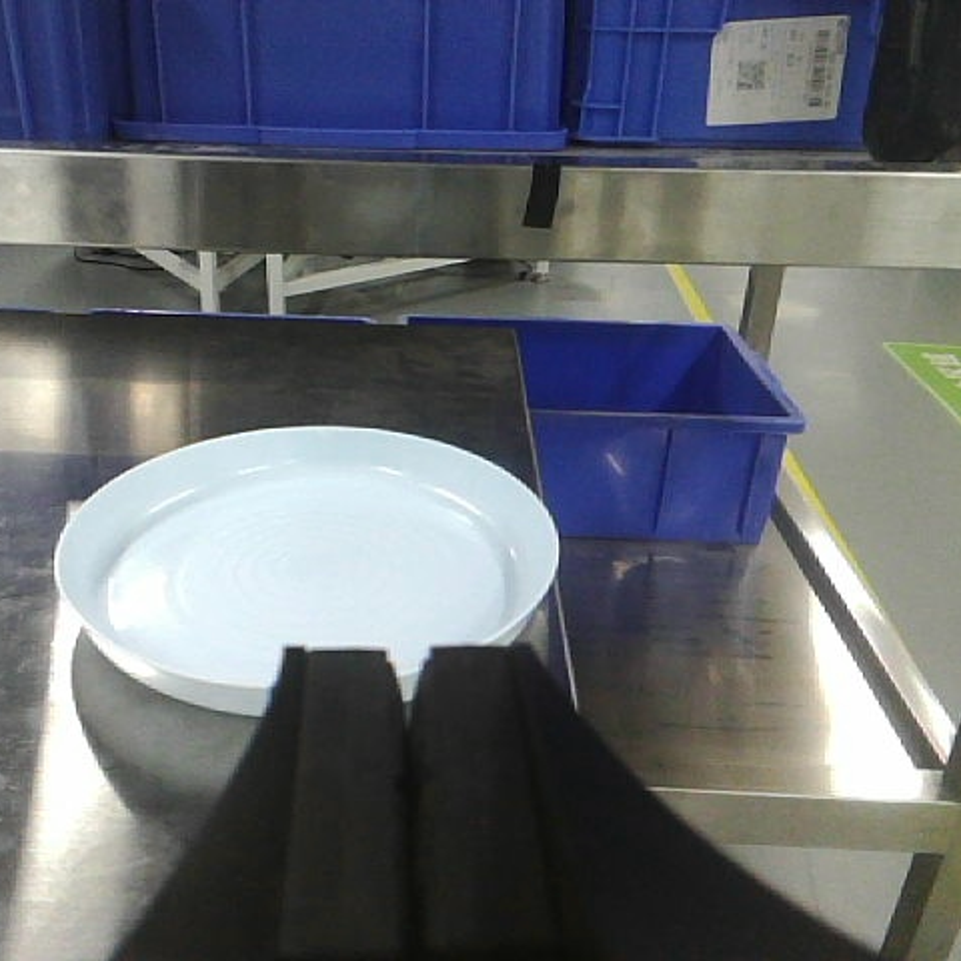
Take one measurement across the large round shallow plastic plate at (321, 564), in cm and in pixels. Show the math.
Physical span ~ 17.5 cm
Endpoints: (63, 595), (556, 536)
Span in pixels = sqrt((556 - 63)**2 + (595 - 536)**2) = 497 px
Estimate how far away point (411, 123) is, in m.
0.766
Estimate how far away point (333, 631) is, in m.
0.348
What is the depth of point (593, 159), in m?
0.635
